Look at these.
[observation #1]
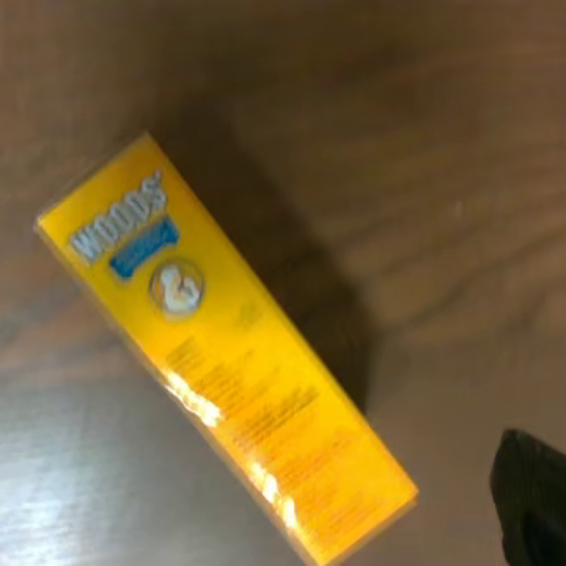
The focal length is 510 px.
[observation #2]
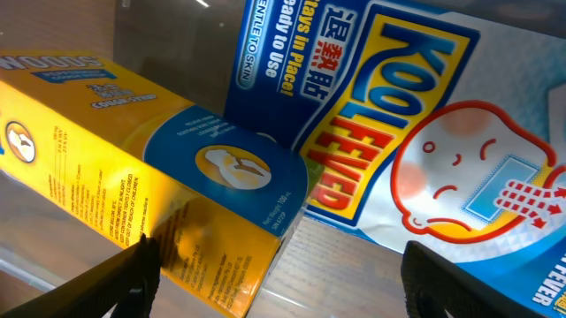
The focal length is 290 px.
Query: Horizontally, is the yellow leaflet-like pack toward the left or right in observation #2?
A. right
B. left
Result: B.
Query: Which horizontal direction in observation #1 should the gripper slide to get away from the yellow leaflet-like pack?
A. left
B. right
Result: B.
